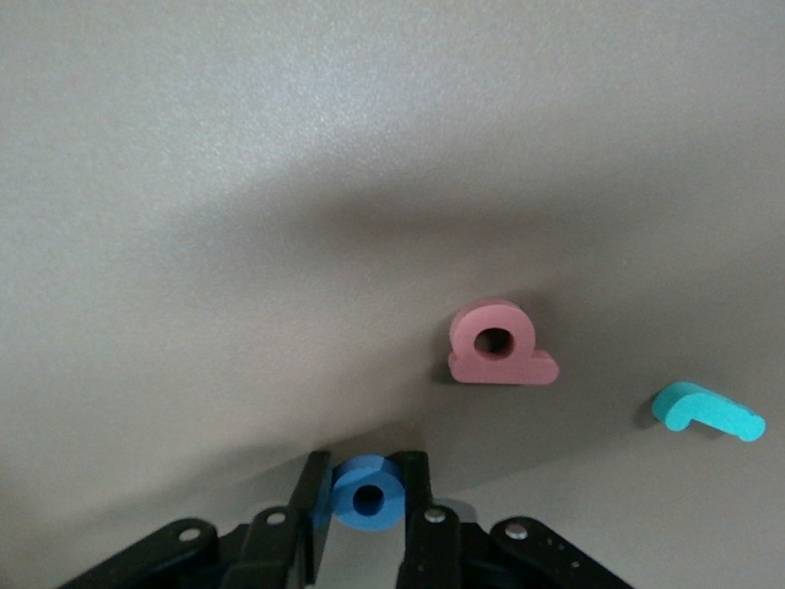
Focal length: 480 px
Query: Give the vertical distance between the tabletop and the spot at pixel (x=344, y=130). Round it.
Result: Its height is 0 centimeters.
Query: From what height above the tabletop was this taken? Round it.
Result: The camera is at 14 centimeters.
